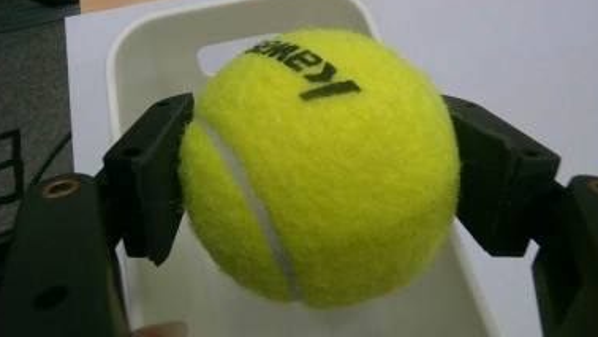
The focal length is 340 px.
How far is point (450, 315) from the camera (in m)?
0.107
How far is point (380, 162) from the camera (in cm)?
6.9
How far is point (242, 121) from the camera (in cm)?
7.5
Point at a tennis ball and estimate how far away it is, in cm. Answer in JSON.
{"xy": [318, 170], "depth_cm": 6.8}
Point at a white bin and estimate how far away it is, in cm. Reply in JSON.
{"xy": [225, 309], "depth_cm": 17.5}
